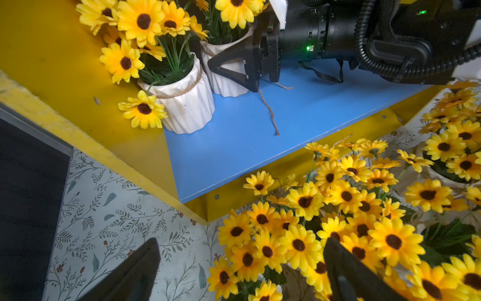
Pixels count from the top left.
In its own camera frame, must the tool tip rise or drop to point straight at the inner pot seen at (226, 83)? The gripper should go up.
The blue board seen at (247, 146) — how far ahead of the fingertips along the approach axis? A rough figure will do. 157 millimeters in the pointing direction.
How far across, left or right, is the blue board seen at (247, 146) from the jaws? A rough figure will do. 10 millimeters to the right or so.
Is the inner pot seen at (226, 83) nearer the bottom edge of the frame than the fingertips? Nope.
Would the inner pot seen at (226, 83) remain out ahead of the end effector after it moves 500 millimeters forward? Nope
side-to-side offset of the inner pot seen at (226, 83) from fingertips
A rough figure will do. Approximately 23 millimeters to the left.
